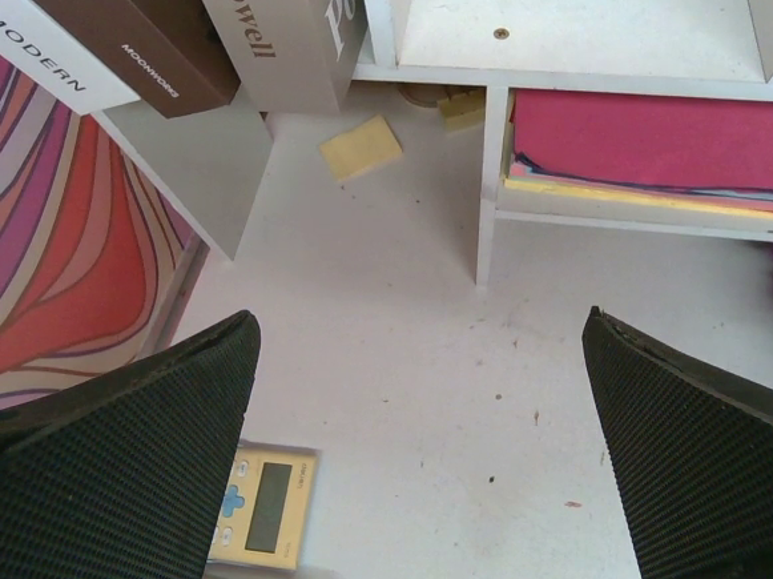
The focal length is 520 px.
Scanning the image from right to left, would you reach the yellow note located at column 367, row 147 after or before the gripper?

after

When listing objects in order starting from the image's right edge, does the yellow note come before or after the gripper?

after

